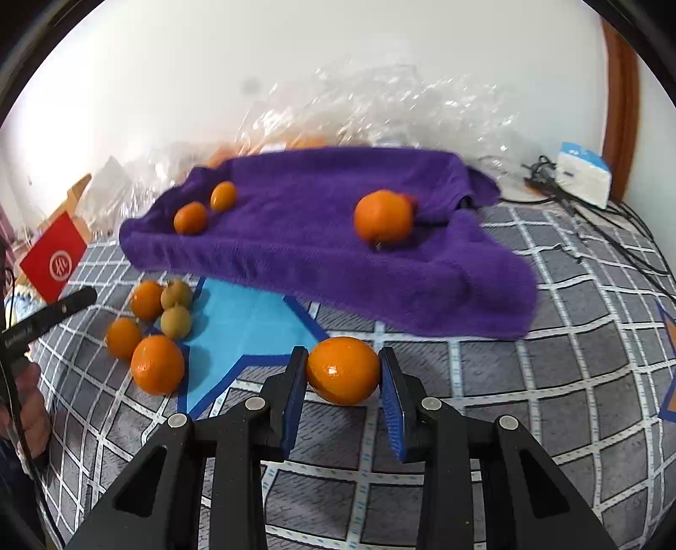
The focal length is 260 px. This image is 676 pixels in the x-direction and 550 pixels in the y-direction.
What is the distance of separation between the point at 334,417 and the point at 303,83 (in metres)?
0.443

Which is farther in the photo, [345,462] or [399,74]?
[399,74]

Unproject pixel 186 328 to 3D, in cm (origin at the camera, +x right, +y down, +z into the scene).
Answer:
(-10.7, 3.6, 15.9)

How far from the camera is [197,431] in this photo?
0.061 metres

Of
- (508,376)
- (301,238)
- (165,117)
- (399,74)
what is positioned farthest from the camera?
(165,117)

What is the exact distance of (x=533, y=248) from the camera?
0.559ft

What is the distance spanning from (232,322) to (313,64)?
0.434 metres

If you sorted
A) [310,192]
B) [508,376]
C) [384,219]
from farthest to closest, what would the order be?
[310,192]
[384,219]
[508,376]

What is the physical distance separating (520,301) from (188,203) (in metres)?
0.360

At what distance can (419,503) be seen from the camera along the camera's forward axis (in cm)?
7.5

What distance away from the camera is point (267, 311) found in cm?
17.0

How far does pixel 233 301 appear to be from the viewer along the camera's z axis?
0.597ft

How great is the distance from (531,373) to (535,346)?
1.9 cm

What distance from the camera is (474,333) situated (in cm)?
13.0

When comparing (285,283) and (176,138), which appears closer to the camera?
(285,283)

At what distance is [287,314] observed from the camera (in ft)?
0.543

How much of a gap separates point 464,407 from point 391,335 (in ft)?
0.189

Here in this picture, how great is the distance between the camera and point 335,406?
118mm

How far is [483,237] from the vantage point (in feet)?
0.473

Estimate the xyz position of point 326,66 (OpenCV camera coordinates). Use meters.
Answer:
(-0.022, -0.356, 0.340)

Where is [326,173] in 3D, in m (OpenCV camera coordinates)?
(-0.015, -0.127, 0.310)

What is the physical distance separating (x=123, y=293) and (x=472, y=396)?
32.3cm

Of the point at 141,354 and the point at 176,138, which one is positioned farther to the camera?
the point at 176,138
